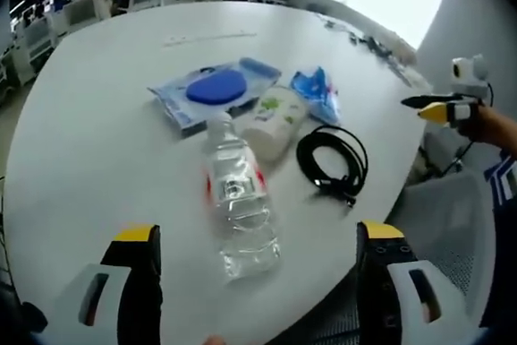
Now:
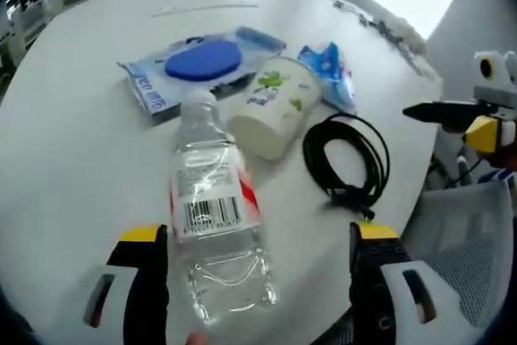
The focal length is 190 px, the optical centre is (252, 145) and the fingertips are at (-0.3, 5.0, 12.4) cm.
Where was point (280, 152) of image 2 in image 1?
[278, 154]
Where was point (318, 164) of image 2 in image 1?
[308, 164]
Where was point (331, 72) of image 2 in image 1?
[318, 93]
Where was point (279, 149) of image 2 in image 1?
[277, 152]
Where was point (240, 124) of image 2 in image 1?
[250, 134]
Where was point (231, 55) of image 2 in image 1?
[238, 83]
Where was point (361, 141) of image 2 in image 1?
[344, 146]
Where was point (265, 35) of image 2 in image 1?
[263, 64]
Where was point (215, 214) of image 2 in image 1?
[240, 190]
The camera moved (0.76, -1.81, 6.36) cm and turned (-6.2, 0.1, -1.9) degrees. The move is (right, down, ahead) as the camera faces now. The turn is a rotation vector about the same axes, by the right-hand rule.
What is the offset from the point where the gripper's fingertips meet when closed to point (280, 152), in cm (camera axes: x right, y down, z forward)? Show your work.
In image 1: (278, 154)
Lens distortion: small
Without the rotation = (278, 154) rotated by (6.2, -0.1, 1.9) degrees = (278, 134)
Shift in y = 134 - 152 = -18 px
Pixels from centre = 134 - 145 = -11 px
Depth = (focal length * move down - pixels from centre * move ahead) / shift = (190 * (-1.81) - (-11) * 6.36) / (-18) = (-343.9 - (-69.96)) / (-18) = -273.94 / (-18) = 15.2 cm
Right of the camera = (x - centre x) * depth / focal length = (280 - 252) * 15.2 / 190 = 2.2 cm
Down from the camera = (y - centre y) * depth / focal length = (152 - 145) * 15.2 / 190 = 0.6 cm
From the fingertips = (right, down, depth) - fingertips = (2.2, 0.6, 15.2) - (-0.3, 5.0, 12.4) = (2.5, -4.4, 2.8) cm
If I closed now, would that point be between the fingertips? no
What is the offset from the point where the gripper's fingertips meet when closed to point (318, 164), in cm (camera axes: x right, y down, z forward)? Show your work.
In image 1: (308, 164)
Lens distortion: small
Without the rotation = (308, 164) rotated by (6.2, -0.1, 1.9) degrees = (307, 145)
Shift in y = 145 - 164 = -19 px
Pixels from centre = 145 - 145 = 0 px
Depth = (focal length * move down - pixels from centre * move ahead) / shift = (190 * (-1.81) - 0 * 6.36) / (-19) = (-343.9 - 0) / (-19) = -343.9 / (-19) = 18.1 cm
Right of the camera ~ 6.6 cm
Down from the camera ~ 1.8 cm
From the fingertips = (right, down, depth) - fingertips = (6.6, 1.8, 18.1) - (-0.3, 5.0, 12.4) = (6.9, -3.2, 5.7) cm
If I closed now, would that point be between the fingertips? no
